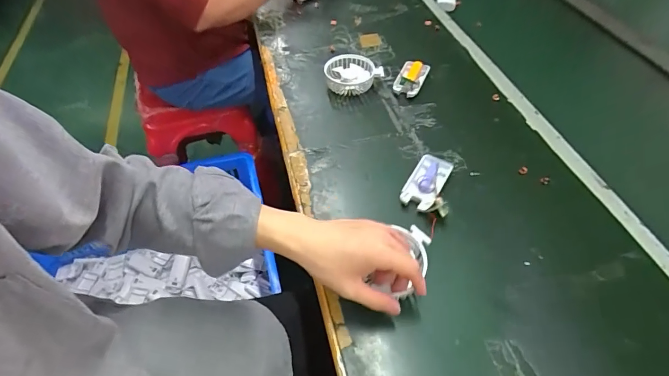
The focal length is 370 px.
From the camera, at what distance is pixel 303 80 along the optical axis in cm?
71.5

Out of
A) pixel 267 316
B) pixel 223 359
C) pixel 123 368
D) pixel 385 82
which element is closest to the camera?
pixel 123 368

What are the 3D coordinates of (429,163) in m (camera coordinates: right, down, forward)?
(0.140, -0.037, 0.547)

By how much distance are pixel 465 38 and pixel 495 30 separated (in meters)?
0.34

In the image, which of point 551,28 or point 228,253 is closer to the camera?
point 228,253

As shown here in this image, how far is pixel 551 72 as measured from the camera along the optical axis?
3.600 ft

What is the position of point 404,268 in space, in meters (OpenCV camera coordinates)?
(0.071, 0.080, 0.373)

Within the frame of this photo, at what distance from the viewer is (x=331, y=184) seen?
0.56 metres

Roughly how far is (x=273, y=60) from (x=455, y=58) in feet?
1.16

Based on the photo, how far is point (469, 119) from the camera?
0.61 meters

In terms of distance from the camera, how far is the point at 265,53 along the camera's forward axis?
74.9cm

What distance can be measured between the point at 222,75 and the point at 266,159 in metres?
0.27

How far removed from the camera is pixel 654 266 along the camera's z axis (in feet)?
1.49

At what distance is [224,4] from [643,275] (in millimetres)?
854

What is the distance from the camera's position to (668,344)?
39.5 cm

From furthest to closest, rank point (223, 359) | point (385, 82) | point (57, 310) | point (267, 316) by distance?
point (385, 82), point (267, 316), point (223, 359), point (57, 310)

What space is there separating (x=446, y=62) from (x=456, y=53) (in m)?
0.05

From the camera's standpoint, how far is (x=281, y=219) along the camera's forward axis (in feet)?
1.32

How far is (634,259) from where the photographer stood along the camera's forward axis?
45.6 centimetres

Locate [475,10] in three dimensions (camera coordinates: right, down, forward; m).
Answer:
(0.368, -0.465, 0.972)

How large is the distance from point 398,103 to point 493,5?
525mm

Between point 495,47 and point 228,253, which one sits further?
point 495,47

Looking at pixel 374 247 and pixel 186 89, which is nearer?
pixel 374 247
